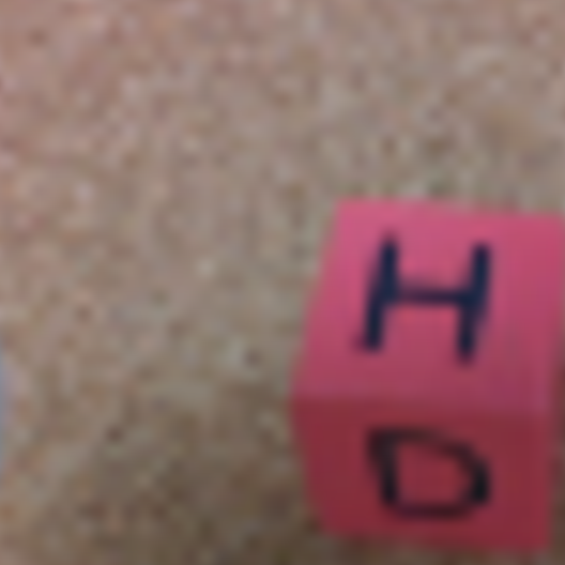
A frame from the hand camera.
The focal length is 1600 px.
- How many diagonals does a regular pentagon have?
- Five
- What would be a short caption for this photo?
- Pink lettered block on a speckled surface
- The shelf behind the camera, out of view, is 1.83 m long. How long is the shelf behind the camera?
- 1.83 m
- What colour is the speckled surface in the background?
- Tan or beige
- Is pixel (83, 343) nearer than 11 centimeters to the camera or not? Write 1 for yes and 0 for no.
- 0
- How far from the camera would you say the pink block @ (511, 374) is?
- About 20.3 centimeters.
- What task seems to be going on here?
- The gripper may be approaching a lettered block to pick it up, though no grasp is visible.
